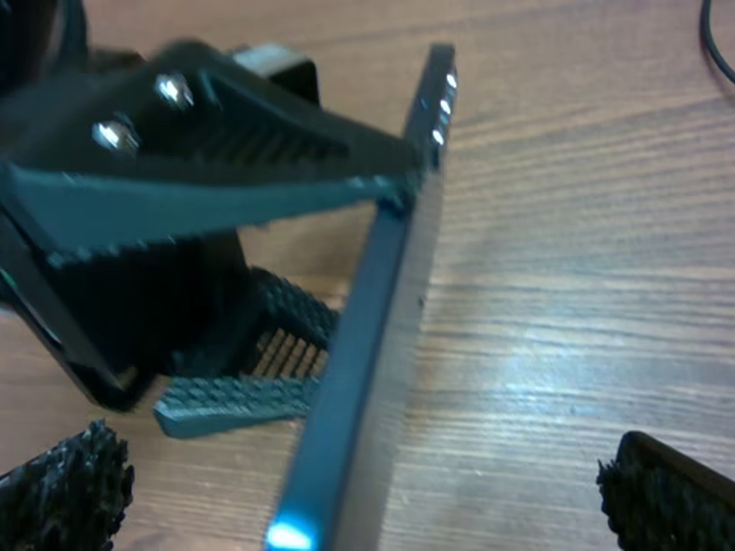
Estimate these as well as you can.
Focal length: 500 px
Prompt: whats closer to the camera the point at (676, 479) or the point at (377, 60)
Response: point at (676, 479)

Prompt: Could you check which is nearer to the camera, the point at (72, 371) or the point at (443, 472)?
Response: point at (72, 371)

Prompt: How far is the point at (438, 427) from me, looking through this camera (centimetres)? Round it. Leave out the unit.
Response: 28

Prompt: Who's farther from the camera here, the point at (219, 342) or the point at (368, 224)?
Response: point at (368, 224)

